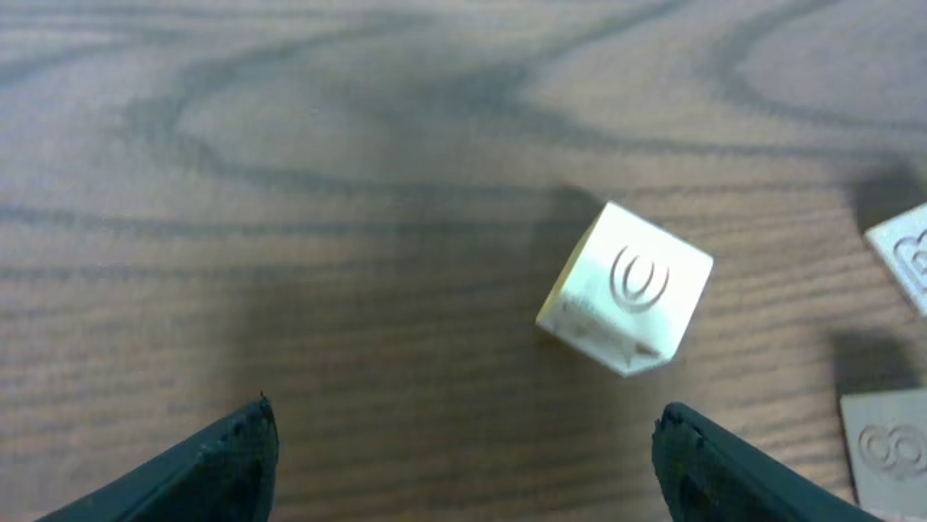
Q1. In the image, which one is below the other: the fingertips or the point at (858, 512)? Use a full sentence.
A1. In the image, the point at (858, 512) is below the fingertips.

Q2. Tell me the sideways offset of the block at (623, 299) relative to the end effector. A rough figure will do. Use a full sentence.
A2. The arm's lateral step to align the jaws with the block at (623, 299) is 4 cm right.

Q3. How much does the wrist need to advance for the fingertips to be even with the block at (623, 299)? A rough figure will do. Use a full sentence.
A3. Depth-wise, along the approach, the block at (623, 299) lies in front of the fingers by 3 cm.

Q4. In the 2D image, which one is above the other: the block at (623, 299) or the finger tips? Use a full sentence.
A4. The block at (623, 299) appears above the finger tips in the 2D image.

